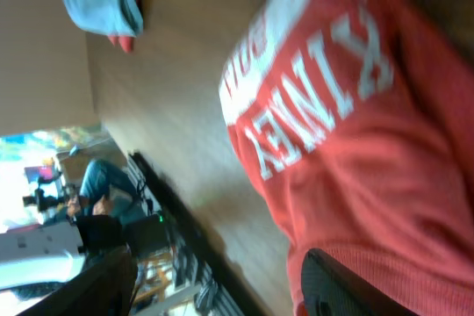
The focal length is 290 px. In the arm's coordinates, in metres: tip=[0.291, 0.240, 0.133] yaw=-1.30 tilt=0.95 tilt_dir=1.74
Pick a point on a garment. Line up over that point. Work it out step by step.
Garment: at (362, 112)
Going straight down, the gripper lands at: (373, 185)
Gap right in the image ≈ -0.010 m
Gap up in the image ≈ 0.037 m
Image right, in the arm's axes = (cos(yaw), sin(yaw)) = (cos(-1.30), sin(-1.30)) = (0.267, -0.964)
Image up, in the arm's axes = (-sin(yaw), cos(yaw)) = (0.964, 0.267)
Move = gap right × image right + gap up × image up = -0.010 × (0.267, -0.964) + 0.037 × (0.964, 0.267) = (0.033, 0.020) m
Goal = tip + move = (0.291, 0.240) + (0.033, 0.020) = (0.324, 0.260) m
Length of the move = √(0.033² + 0.020²) = 0.039 m
Lined up already (within 0.02 m)? 0.039 ≥ 0.02, so no
